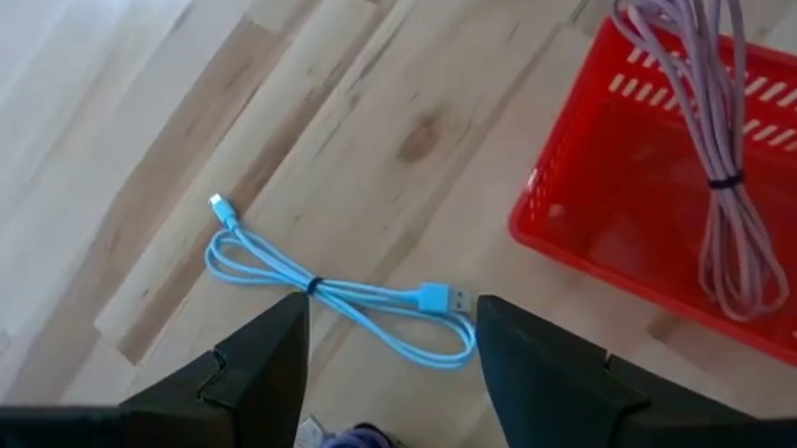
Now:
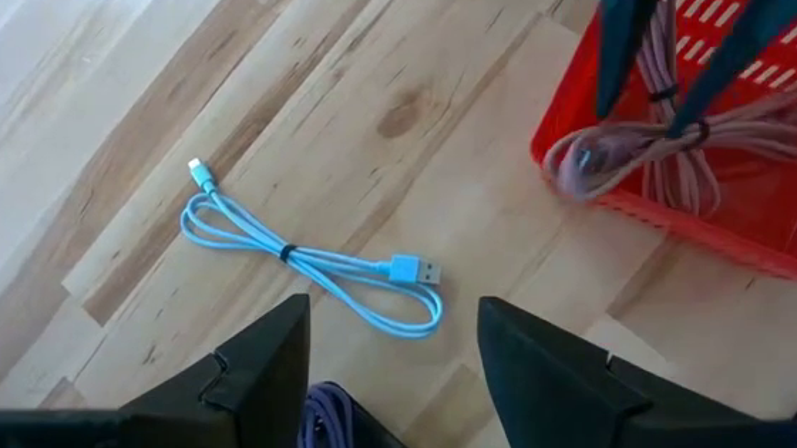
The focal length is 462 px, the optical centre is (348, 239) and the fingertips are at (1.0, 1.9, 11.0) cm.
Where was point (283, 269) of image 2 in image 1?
[311, 302]
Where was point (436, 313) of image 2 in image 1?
[469, 342]
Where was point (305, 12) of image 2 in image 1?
[316, 39]
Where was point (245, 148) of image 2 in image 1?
[265, 180]
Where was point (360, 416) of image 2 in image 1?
out of view
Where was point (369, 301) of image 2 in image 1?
[400, 332]
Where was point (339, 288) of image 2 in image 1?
[368, 319]
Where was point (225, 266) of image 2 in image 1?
[252, 302]
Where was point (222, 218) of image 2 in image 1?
[247, 253]
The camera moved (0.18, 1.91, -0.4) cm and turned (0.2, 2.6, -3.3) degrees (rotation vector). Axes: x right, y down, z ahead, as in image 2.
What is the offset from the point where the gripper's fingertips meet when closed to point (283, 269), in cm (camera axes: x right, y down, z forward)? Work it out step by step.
Same point in image 1: (311, 302)
Lens distortion: small
With the camera's turn undone = (311, 302) rotated by (-0.2, -2.6, 3.3) degrees = (286, 301)
Parallax in y = 301 - 269 = 32 px
Pixels from centre = 301 - 239 = 62 px
Depth = (focal length × move down - pixels from centre × move ahead) / parallax = (462 × 1.91 - 62 × (-0.4)) / 32 = (882.42 - (-24.8)) / 32 = 907.22 / 32 = 28.4 cm
Right of the camera = (x - centre x) × depth / focal length = (283 - 348) × 28.4 / 462 = -4.0 cm
Down from the camera = (y - centre y) × depth / focal length = (269 - 239) × 28.4 / 462 = 1.8 cm
From the fingertips = (right, down, depth) - fingertips = (-4.0, 1.8, 28.4) - (1.0, 1.9, 11.0) = (-5.0, -0.1, 17.4) cm
Would closing now pinch that exact spot? no
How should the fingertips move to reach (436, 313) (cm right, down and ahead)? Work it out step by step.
Same point in image 1: (469, 342)
Lens distortion: small
With the camera's turn undone = (469, 342) rotated by (-0.2, -2.6, 3.3) degrees = (441, 349)
Parallax in y = 349 - 313 = 36 px
Pixels from centre = 349 - 239 = 110 px
Depth = (focal length × move down - pixels from centre × move ahead) / parallax = (462 × 1.91 - 110 × (-0.4)) / 36 = (882.42 - (-44)) / 36 = 926.42 / 36 = 25.7 cm
Right of the camera = (x - centre x) × depth / focal length = (436 - 348) × 25.7 / 462 = 4.9 cm
Down from the camera = (y - centre y) × depth / focal length = (313 - 239) × 25.7 / 462 = 4.1 cm
From the fingertips = (right, down, depth) - fingertips = (4.9, 4.1, 25.7) - (1.0, 1.9, 11.0) = (3.9, 2.2, 14.7) cm
Would closing now pinch that exact spot? no
